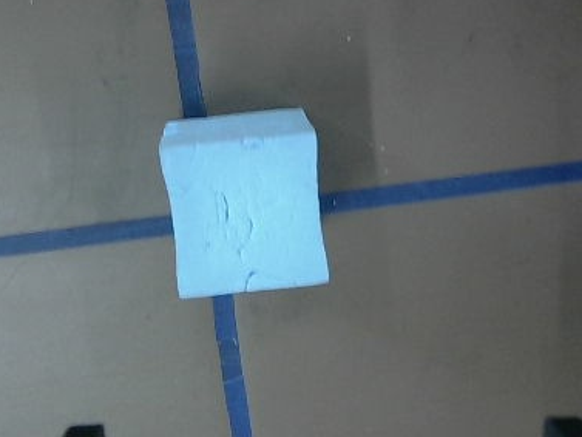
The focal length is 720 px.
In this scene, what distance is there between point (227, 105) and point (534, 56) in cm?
13.7

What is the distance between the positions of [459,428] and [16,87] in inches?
10.70

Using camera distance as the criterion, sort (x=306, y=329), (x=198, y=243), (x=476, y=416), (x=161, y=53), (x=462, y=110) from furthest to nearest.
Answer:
(x=476, y=416) > (x=306, y=329) > (x=462, y=110) > (x=161, y=53) > (x=198, y=243)

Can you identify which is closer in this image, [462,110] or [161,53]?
[161,53]

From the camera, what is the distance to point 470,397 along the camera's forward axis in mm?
371

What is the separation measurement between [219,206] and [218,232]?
0.010 meters

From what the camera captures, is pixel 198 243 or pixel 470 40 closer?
pixel 198 243

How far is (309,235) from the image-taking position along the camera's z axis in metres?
0.273

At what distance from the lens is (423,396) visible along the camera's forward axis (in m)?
0.368

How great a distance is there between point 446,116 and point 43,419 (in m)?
0.241

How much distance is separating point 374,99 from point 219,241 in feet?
0.327

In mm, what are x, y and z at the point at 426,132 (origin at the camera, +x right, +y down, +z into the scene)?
(61, -39, 324)

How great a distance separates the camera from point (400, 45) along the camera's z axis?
1.018ft

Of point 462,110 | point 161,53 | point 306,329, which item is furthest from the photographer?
point 306,329

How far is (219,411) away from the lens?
361mm

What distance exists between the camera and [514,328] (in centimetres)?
36.0

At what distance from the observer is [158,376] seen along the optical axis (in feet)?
1.153

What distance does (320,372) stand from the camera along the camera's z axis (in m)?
0.359

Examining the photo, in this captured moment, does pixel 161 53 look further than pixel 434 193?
No

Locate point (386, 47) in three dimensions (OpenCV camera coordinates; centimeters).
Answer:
(4.2, -7.5, 31.0)

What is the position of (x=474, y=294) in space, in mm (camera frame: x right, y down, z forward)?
(89, 36, 352)

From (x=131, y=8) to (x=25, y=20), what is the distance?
0.147 feet

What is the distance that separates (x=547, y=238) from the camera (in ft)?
1.136
